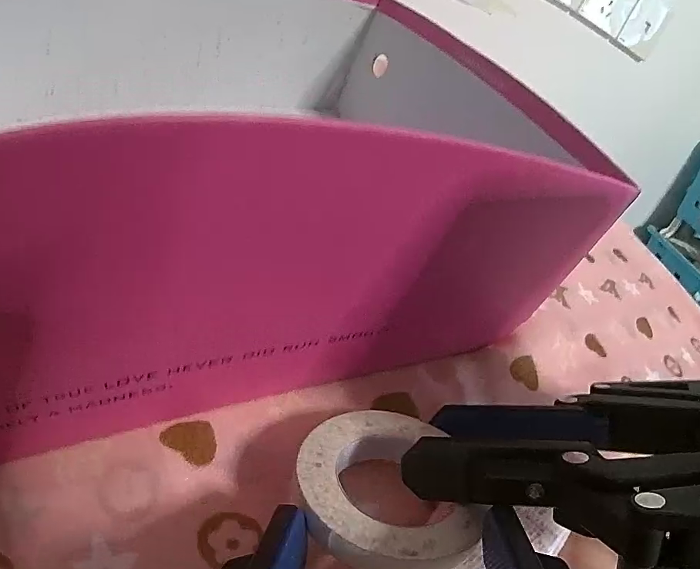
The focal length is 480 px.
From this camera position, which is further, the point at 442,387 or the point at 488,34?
the point at 488,34

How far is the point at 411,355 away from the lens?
192mm

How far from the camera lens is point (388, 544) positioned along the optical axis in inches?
4.11

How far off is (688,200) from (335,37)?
29.90 inches

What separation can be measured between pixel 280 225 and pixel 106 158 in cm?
4.4

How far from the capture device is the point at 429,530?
110 mm

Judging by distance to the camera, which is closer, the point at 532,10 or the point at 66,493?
the point at 66,493

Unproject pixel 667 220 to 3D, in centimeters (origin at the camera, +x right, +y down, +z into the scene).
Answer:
(62.3, -16.5, 80.0)

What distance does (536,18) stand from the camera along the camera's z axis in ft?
1.316

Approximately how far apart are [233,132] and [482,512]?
0.375ft

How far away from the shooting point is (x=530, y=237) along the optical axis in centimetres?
16.1

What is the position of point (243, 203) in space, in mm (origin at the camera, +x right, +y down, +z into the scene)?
(-23, -18, 99)

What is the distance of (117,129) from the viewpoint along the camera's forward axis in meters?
0.073

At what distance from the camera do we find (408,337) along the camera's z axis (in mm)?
180

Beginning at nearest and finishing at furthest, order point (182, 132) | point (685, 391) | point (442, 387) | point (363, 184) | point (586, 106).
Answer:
point (182, 132) < point (363, 184) < point (685, 391) < point (442, 387) < point (586, 106)

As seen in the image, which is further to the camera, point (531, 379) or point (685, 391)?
point (531, 379)

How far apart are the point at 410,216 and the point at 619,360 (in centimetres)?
21.1

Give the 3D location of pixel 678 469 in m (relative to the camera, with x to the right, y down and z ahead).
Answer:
(0.076, 0.039, 0.084)

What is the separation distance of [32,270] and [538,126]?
0.216 meters

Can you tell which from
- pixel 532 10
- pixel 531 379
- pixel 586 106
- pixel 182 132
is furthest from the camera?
pixel 586 106

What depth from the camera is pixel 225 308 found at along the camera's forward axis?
0.398 feet

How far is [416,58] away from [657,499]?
0.285 m

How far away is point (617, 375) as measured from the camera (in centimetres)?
24.7
